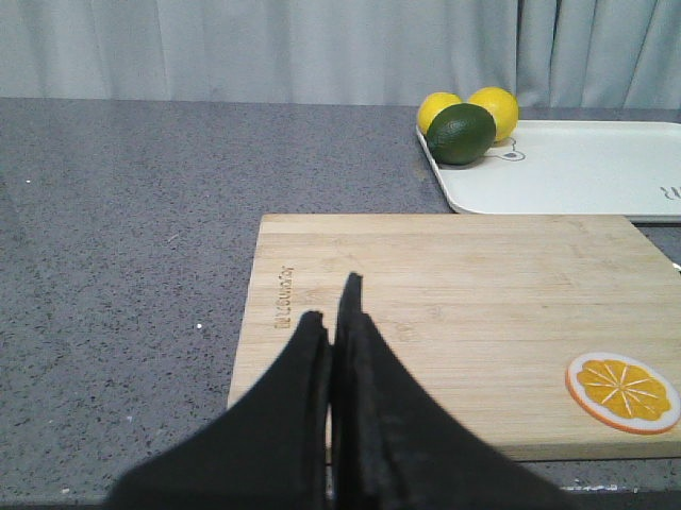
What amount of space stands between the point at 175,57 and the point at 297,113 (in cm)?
19.2

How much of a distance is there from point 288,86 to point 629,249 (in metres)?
0.531

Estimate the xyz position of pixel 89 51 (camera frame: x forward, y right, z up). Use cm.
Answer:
(75.3, -36.0, 25.8)

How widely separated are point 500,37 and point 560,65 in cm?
10.8

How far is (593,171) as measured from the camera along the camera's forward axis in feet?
1.969

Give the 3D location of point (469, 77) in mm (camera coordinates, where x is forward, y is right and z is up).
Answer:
(792, 194, 234)

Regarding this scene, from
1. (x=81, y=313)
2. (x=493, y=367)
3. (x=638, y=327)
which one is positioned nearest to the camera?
(x=493, y=367)

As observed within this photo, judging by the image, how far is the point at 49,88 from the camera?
778 mm

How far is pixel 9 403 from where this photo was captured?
11.73 inches

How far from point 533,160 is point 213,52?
46.9 centimetres

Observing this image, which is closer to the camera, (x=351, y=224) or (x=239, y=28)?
(x=351, y=224)

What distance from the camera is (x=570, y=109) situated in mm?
812

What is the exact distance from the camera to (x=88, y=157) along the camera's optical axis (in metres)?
0.602

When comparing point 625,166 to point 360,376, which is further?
point 625,166

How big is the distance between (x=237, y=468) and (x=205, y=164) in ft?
1.849

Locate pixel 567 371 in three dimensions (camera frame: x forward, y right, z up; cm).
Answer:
(30.7, 13.2, -8.2)

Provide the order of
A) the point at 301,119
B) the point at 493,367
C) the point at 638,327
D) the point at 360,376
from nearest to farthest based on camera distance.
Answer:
1. the point at 360,376
2. the point at 493,367
3. the point at 638,327
4. the point at 301,119

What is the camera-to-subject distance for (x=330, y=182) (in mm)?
562

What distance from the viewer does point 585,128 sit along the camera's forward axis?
713mm

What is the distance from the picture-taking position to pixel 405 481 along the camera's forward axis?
5.9cm

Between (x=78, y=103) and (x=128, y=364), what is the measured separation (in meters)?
0.582

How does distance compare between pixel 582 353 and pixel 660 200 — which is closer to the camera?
pixel 582 353

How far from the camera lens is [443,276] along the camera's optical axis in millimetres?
387
